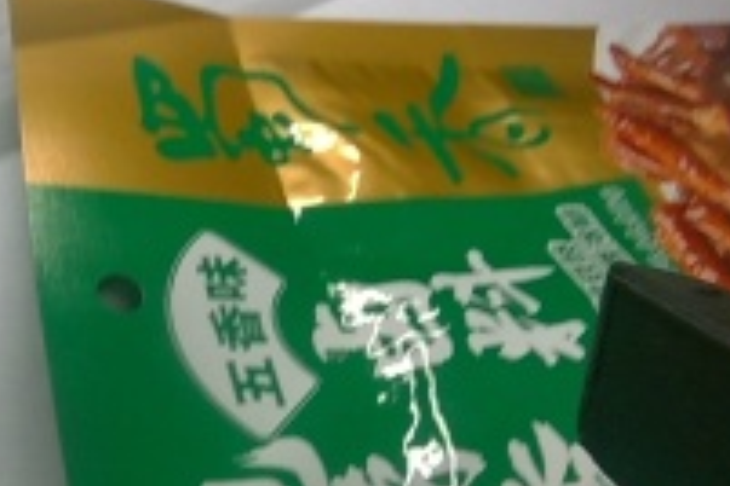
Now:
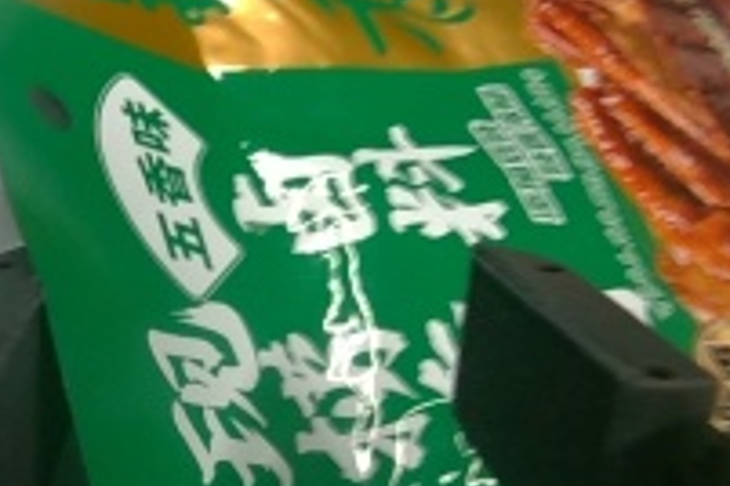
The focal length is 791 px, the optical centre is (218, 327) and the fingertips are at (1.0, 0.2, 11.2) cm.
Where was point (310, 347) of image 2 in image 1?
[390, 468]
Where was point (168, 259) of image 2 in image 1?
[235, 405]
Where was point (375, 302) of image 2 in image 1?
[454, 424]
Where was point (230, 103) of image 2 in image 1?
[310, 239]
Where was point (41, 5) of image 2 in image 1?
[123, 186]
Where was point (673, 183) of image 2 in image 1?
out of view
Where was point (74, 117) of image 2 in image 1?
[144, 293]
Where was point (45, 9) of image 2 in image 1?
[126, 189]
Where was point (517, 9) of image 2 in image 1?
[595, 128]
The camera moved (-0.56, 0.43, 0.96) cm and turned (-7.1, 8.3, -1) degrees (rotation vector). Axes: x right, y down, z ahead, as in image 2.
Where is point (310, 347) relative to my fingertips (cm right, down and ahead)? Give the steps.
Match in image 1: (390, 468)
Lens distortion: small
With the camera's turn undone = (390, 468) rotated by (7.1, -8.3, 1) degrees = (270, 368)
Shift in x = 270 − 310 = -40 px
Pixels from centre = 270 − 218 = 52 px
Depth = (focal length × move right − pixels from centre × move ahead) ÷ shift = (791 × (-0.56) − 52 × 0.96) ÷ (-40) = (-442.96 − 49.92) ÷ (-40) = -492.88 ÷ (-40) = 12.3 cm
Right of the camera = (x − centre x) × depth ÷ focal length = (310 − 218) × 12.3 ÷ 791 = 1.4 cm
Down from the camera = (y − centre y) × depth ÷ focal length = (347 − 327) × 12.3 ÷ 791 = 0.3 cm
From the fingertips = (right, down, depth) − fingertips = (1.4, 0.3, 12.3) − (1.0, 0.2, 11.2) = (0.4, 0.1, 1.1) cm
Between the fingers? maybe
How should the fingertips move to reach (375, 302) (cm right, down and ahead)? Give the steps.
Match in image 1: (454, 424)
Lens distortion: small
With the camera's turn undone = (454, 424) rotated by (7.1, -8.3, 1) degrees = (331, 327)
Shift in x = 331 − 375 = -44 px
Pixels from centre = 331 − 218 = 113 px
Depth = (focal length × move right − pixels from centre × move ahead) ÷ shift = (791 × (-0.56) − 113 × 0.96) ÷ (-44) = (-442.96 − 108.48) ÷ (-44) = -551.44 ÷ (-44) = 12.5 cm
Right of the camera = (x − centre x) × depth ÷ focal length = (375 − 218) × 12.5 ÷ 791 = 2.5 cm
Down from the camera = (y − centre y) × depth ÷ focal length = (302 − 327) × 12.5 ÷ 791 = -0.4 cm
From the fingertips = (right, down, depth) − fingertips = (2.5, -0.4, 12.5) − (1.0, 0.2, 11.2) = (1.5, -0.6, 1.3) cm
Between the fingers? maybe
